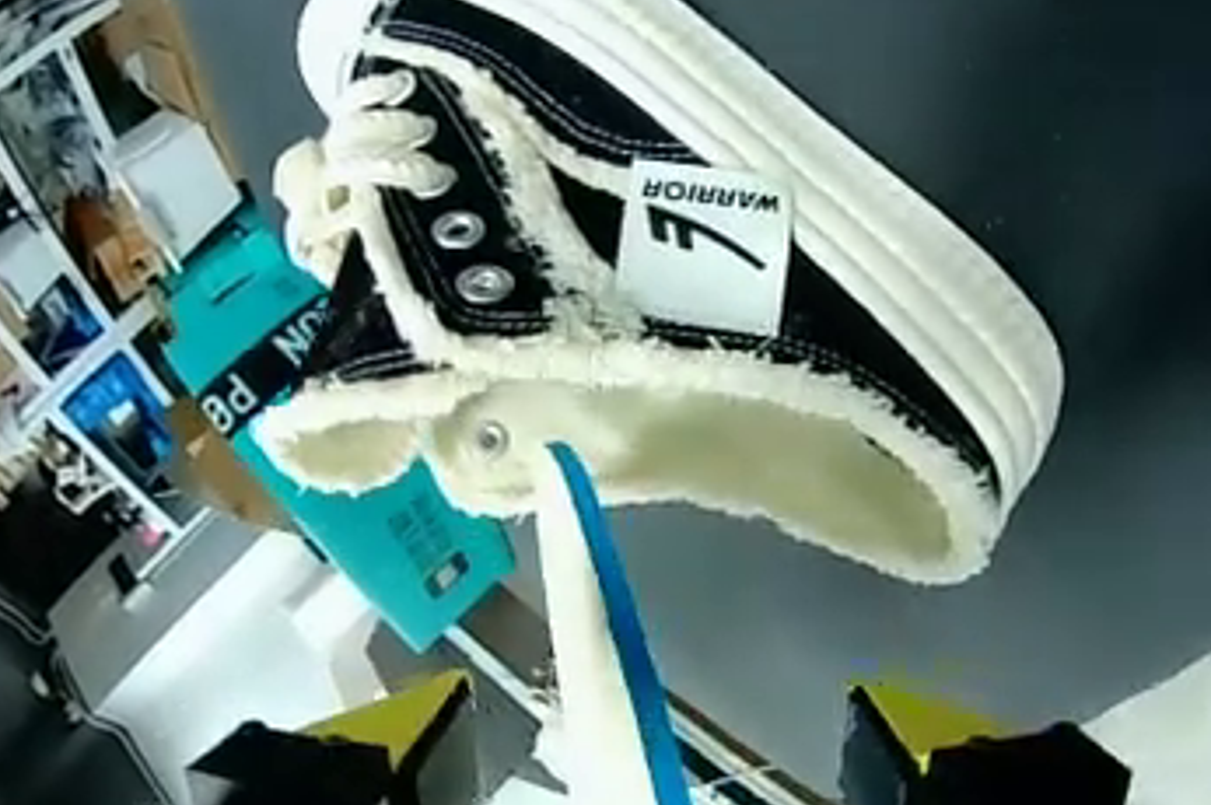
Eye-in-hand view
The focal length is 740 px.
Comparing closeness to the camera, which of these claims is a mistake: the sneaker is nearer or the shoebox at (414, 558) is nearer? the shoebox is nearer
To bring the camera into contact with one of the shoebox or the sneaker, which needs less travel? the sneaker
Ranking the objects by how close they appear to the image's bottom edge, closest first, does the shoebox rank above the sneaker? yes
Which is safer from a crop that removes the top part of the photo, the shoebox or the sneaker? the shoebox
